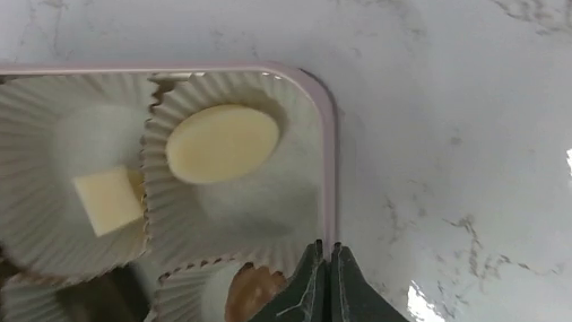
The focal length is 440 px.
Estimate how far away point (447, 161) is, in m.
0.16
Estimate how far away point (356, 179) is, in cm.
17.6
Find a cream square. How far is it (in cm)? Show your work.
Position in the image: (109, 201)
Edge pixels: (105, 171), (123, 226)
Apparent span = √((123 - 105)² + (226 - 171)²) = 58 px
Real span ≈ 2.6 cm
Depth = focal length × real span / apparent span = 440 × 2.6 / 58 = 19.7 cm
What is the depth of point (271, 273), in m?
0.19
